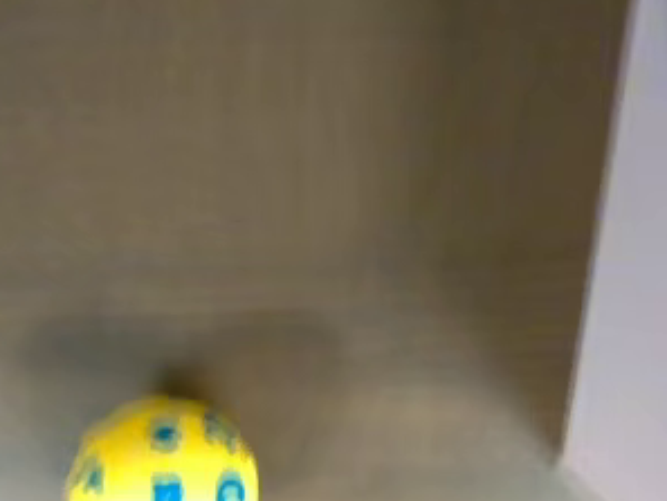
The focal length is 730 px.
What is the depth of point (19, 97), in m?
0.285
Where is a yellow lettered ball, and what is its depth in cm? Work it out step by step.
Position in the image: (162, 484)
Opposite edges: (68, 497), (257, 497)
Apparent size = 257 - 68 = 189 px
Real size: about 6.3 cm
Depth = focal length * real size / apparent size = 730 * 6.3 / 189 = 24.3 cm
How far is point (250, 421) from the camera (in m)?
0.287
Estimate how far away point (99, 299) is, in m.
0.289
